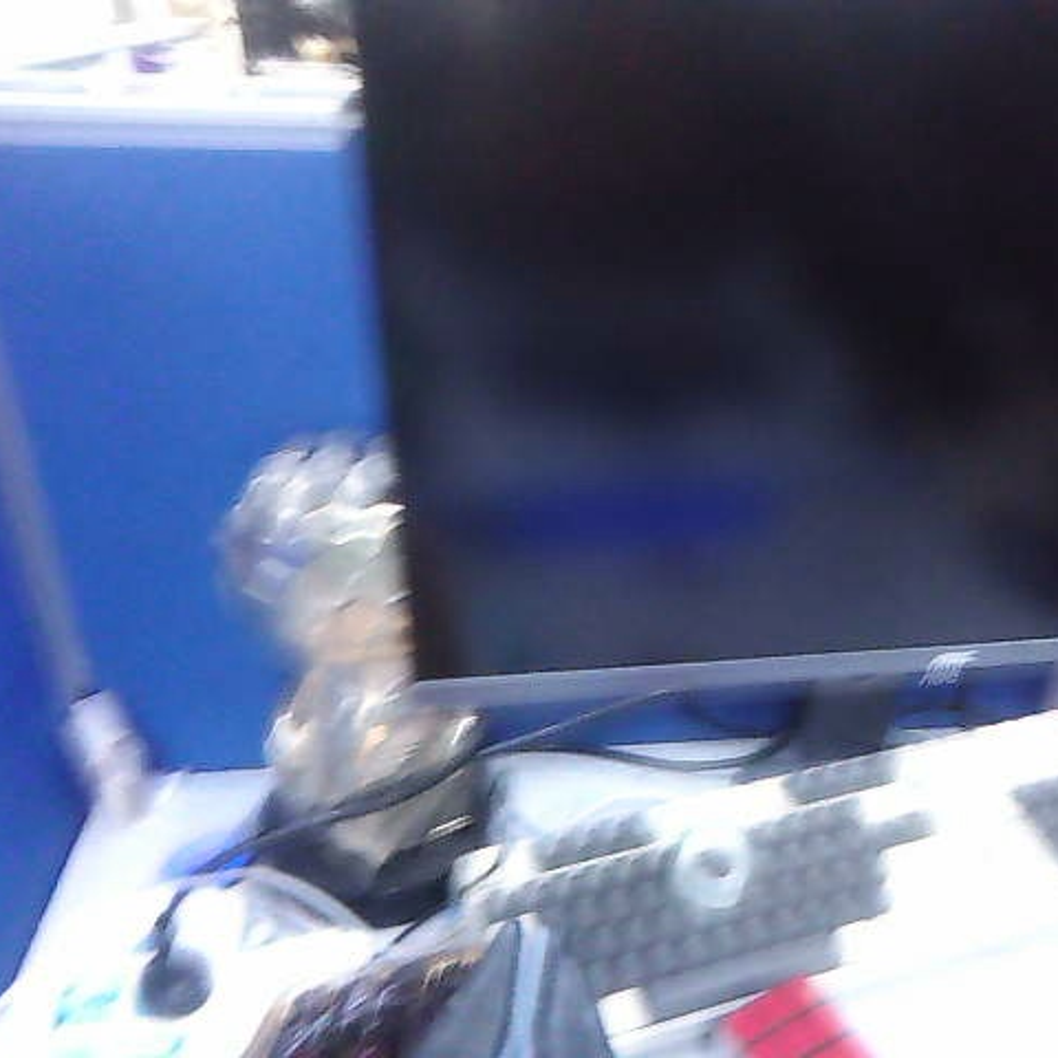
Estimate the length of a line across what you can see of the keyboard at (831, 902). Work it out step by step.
True size ≈ 13.0 cm
Edges: (801, 772), (850, 982)
Size in the image = sqrt((850 - 801)^2 + (982 - 772)^2) = 216 px
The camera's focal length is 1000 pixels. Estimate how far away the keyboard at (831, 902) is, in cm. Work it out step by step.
Distance from the camera = focal length * true size / size in the image = 1000 * 13.0 / 216 = 60.2 cm
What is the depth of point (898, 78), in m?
0.401
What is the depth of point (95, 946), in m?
0.553
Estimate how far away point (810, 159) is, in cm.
41.2
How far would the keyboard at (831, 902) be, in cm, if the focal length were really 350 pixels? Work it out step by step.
Distance from the camera = focal length * true size / size in the image = 350 * 13.0 / 216 = 21.1 cm
